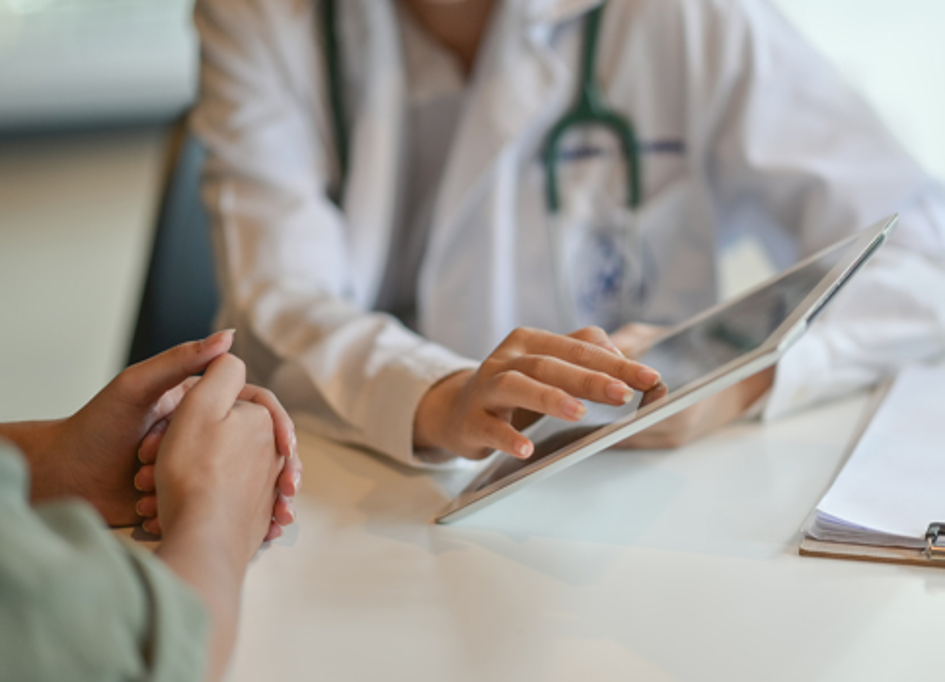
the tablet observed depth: 0.73 m
